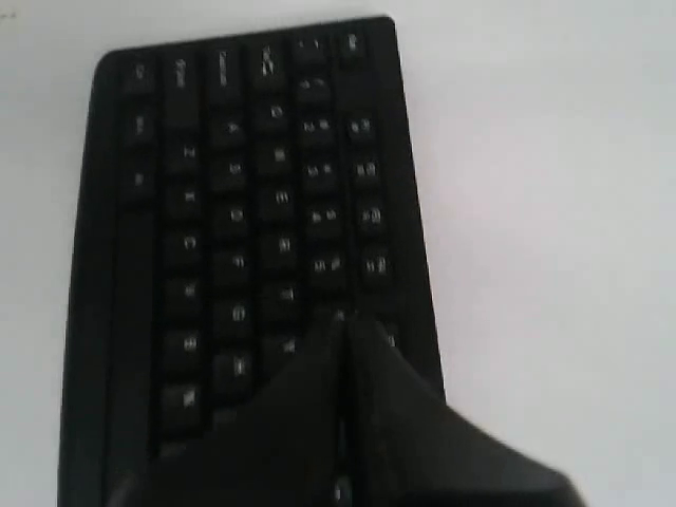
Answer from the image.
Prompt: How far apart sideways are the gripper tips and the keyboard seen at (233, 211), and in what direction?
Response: left by 42 mm

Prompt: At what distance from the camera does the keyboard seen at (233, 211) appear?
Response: 209 mm

